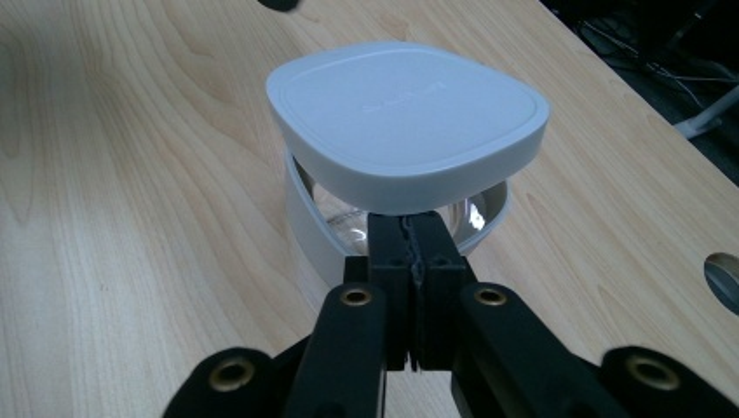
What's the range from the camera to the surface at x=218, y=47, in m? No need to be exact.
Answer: about 0.29 m
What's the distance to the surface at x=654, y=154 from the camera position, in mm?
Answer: about 316 mm
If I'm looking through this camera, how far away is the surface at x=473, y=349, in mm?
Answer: about 65 mm
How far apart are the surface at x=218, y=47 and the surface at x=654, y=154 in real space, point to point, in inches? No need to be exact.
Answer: about 14 in
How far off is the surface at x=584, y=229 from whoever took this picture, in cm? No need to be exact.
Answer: about 27 cm
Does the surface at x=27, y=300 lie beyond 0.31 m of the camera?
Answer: no
